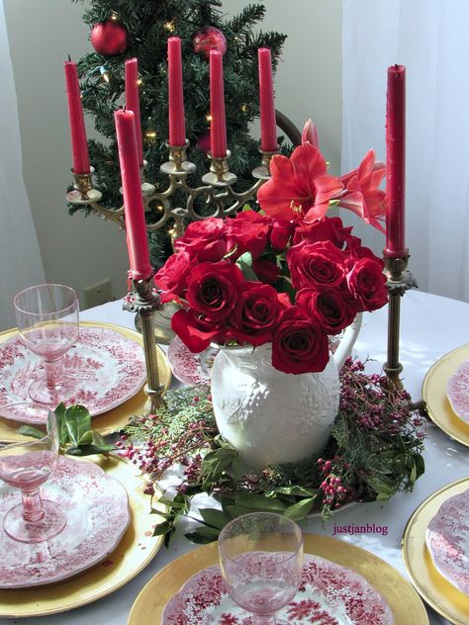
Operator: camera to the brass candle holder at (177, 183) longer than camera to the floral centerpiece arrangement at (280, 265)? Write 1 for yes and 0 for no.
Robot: 1
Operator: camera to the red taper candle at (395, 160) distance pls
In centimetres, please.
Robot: Approx. 184.1 cm.
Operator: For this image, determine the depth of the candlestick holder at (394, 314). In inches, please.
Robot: Approx. 76.2 in.
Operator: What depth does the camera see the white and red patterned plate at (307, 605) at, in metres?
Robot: Approx. 1.627 m.
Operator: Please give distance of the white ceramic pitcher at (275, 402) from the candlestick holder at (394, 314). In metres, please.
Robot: Approx. 0.281 m.
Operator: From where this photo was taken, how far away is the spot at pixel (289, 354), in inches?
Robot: Approx. 65.1 in.
